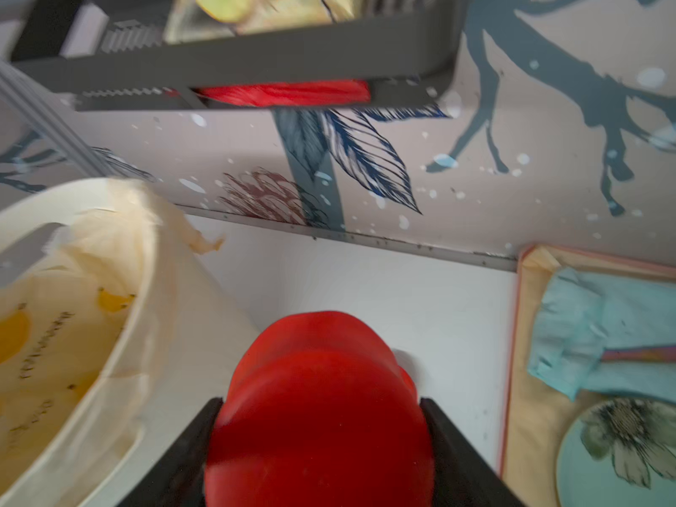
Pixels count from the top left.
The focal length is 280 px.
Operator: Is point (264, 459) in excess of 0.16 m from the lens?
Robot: No
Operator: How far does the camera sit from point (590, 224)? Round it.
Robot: 0.40 m
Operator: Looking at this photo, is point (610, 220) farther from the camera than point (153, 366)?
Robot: Yes
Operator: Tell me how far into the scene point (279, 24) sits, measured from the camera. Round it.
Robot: 0.16 m
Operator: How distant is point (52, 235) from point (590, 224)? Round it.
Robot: 0.65 m
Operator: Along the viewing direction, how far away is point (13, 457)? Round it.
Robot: 0.23 m
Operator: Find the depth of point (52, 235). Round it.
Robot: 0.28 m
